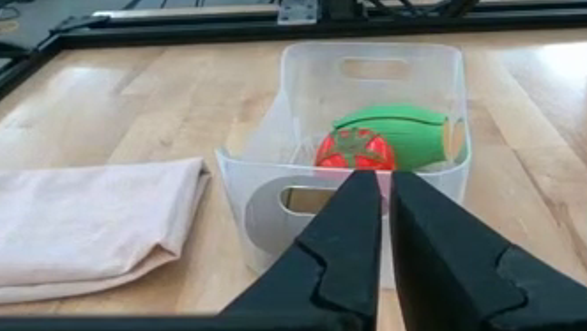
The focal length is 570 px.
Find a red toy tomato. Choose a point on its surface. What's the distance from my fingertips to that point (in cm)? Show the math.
Where the fingertips would meet: pixel (388, 201), depth ≈ 11.0 cm
Red toy tomato: pixel (352, 149), depth ≈ 37.4 cm
Ahead = object depth − fingertip depth = 37.4 − 11.0 = 26.4 cm
Right of the fingertips ≈ 0.1 cm
Down from the fingertips ≈ 1.2 cm
Total distance = √(ahead² + right² + down²) = √(26.4² + 0.1² + 1.2²) = 26.4 cm
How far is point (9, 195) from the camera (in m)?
0.392
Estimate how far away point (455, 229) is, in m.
0.079
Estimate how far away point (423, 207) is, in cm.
8.8
